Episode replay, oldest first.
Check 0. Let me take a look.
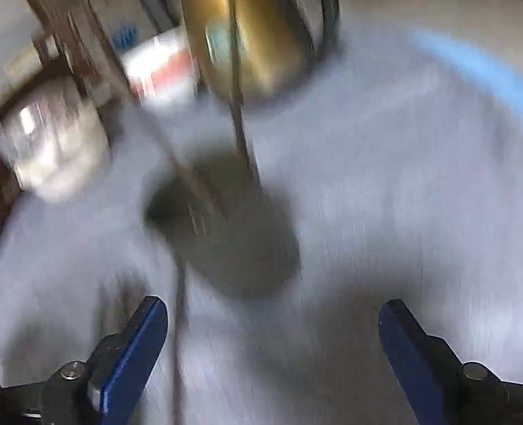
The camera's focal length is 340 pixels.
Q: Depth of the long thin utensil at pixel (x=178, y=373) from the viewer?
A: By my estimate, the long thin utensil at pixel (x=178, y=373) is 9.1 inches from the camera.
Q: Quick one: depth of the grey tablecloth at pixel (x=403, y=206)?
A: The grey tablecloth at pixel (x=403, y=206) lies at roughly 10.0 inches from the camera.
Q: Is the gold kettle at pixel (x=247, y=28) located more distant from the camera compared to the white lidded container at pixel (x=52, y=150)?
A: no
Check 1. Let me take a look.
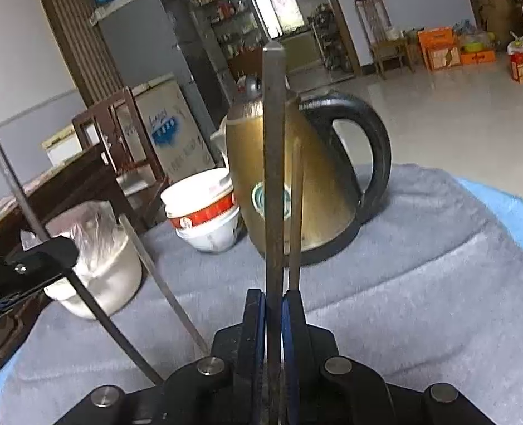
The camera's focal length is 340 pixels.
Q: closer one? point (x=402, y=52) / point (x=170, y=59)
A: Comparing how far point (x=402, y=52) and point (x=170, y=59) are from the camera, the nearer is point (x=170, y=59).
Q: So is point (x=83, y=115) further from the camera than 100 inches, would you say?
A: no
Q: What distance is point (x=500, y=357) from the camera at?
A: Point (x=500, y=357) has a depth from the camera of 8.7 inches.
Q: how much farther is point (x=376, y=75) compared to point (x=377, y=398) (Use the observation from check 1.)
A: Point (x=376, y=75) is farther from the camera than point (x=377, y=398) by 155.6 inches.
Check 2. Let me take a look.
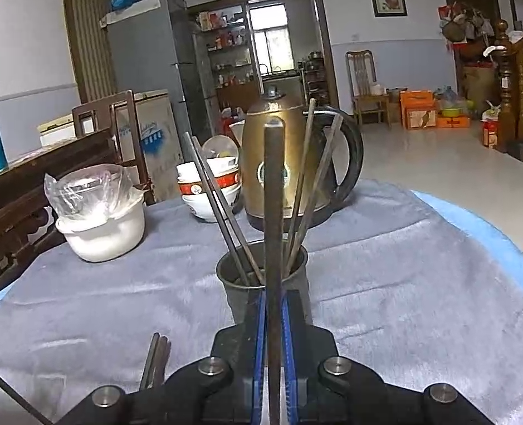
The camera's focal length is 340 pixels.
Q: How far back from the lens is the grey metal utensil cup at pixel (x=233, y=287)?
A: By my estimate, the grey metal utensil cup at pixel (x=233, y=287) is 10.8 inches from the camera.
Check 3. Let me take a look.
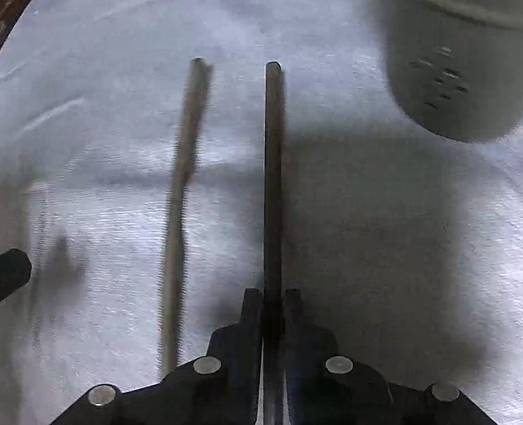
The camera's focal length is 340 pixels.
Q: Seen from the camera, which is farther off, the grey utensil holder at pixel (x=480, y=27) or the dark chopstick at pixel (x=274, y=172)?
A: Between the dark chopstick at pixel (x=274, y=172) and the grey utensil holder at pixel (x=480, y=27), the one that lies farther from the camera is the dark chopstick.
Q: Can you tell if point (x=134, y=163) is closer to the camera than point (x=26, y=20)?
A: yes
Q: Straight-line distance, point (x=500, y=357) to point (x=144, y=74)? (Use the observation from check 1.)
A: The vector from point (x=500, y=357) to point (x=144, y=74) has a length of 119.1 inches.
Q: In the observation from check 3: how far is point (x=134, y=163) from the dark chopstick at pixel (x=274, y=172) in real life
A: The direct distance between the dark chopstick at pixel (x=274, y=172) and point (x=134, y=163) works out to 3.2 inches.
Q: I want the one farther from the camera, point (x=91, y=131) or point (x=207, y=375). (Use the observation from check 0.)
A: Ranking point (x=91, y=131) and point (x=207, y=375) by depth, the farther comes out as point (x=91, y=131).
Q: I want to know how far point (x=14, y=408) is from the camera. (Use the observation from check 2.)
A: The z-distance from the camera to point (x=14, y=408) is 10.4 inches.
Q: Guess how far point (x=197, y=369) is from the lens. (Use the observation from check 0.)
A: The picture puts point (x=197, y=369) at a depth of 9.0 inches.
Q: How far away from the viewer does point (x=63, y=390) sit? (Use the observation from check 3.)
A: The camera sees point (x=63, y=390) at a depth of 5.8 inches.
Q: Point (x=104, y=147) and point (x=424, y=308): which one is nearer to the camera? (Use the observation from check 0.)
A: Comparing point (x=104, y=147) with point (x=424, y=308), the nearer to the camera is point (x=424, y=308).
